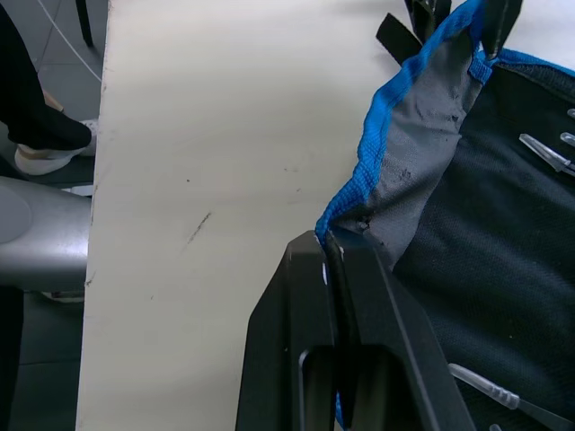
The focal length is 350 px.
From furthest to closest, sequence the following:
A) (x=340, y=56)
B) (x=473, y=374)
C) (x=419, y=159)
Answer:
(x=340, y=56), (x=419, y=159), (x=473, y=374)

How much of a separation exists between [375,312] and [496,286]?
0.089 metres

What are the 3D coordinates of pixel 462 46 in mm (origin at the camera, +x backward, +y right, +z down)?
(-153, 77, -73)

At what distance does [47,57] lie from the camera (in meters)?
1.085

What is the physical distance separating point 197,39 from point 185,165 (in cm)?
8.1

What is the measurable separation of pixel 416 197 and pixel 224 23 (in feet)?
0.461

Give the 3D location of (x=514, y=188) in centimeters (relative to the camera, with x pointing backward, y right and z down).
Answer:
(-14.5, 9.5, -1.1)

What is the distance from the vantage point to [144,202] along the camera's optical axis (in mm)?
137

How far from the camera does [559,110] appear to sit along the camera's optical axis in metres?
0.163

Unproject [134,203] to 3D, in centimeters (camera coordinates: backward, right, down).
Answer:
(-13.7, -5.9, -0.4)

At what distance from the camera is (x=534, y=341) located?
0.119 meters

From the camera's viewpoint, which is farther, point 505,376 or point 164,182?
point 164,182

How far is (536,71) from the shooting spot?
0.555ft

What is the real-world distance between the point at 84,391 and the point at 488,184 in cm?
16.3

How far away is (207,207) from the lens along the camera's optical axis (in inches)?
5.40

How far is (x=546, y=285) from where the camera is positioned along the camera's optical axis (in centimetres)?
12.7

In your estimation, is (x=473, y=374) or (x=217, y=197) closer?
(x=473, y=374)

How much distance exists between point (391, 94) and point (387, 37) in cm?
5.4

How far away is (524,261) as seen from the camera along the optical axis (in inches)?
5.14

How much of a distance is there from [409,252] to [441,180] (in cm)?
3.8

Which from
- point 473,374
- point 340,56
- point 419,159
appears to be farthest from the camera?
point 340,56

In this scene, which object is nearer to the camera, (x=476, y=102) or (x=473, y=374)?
(x=473, y=374)

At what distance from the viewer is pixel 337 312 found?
2.58 inches
